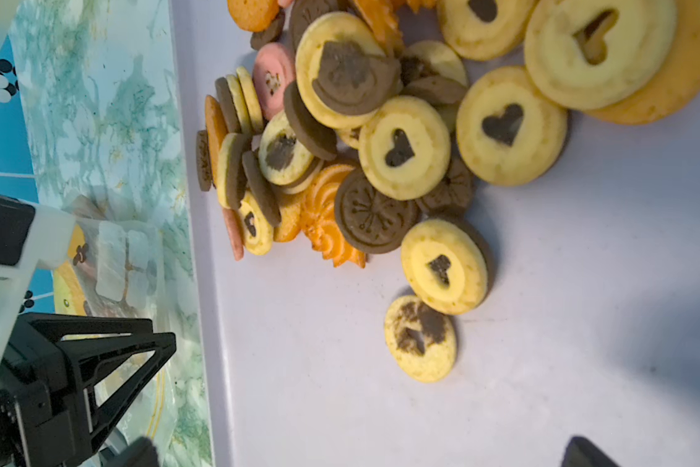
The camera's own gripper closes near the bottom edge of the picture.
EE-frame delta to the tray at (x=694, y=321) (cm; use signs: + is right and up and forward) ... [8.5, 2.2, 2.0]
